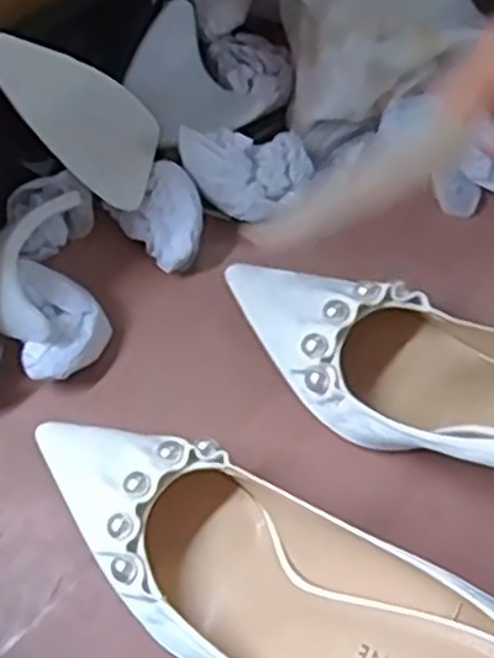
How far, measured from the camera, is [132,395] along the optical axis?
41.5 cm

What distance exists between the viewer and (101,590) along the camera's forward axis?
36.7 cm

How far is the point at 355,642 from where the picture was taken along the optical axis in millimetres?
297

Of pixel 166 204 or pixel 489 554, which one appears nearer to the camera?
pixel 489 554

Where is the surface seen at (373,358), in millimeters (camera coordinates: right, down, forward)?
(65, 16, 428)

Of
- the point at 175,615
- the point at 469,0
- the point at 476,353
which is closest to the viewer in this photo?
the point at 175,615

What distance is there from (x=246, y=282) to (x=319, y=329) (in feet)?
0.18

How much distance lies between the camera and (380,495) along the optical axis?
384 mm

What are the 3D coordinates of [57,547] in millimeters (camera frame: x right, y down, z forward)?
(-89, 103, 377)

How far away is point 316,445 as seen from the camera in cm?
39.5

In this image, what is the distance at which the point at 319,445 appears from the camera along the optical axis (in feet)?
1.30

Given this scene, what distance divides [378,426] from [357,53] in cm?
20.6

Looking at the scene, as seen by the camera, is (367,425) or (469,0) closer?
(367,425)

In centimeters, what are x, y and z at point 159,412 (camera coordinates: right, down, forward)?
(-4.4, 4.2, 41.1)

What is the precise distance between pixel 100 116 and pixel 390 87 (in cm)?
15.9

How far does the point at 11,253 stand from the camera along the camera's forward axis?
399 mm

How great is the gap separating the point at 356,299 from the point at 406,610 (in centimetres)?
14.7

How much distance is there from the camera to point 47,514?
0.39 m

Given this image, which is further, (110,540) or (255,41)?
(255,41)

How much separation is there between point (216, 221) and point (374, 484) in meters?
0.17

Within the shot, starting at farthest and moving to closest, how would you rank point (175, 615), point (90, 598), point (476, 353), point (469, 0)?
point (469, 0) → point (476, 353) → point (90, 598) → point (175, 615)

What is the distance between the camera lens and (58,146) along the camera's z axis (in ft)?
1.37

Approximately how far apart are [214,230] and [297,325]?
98mm
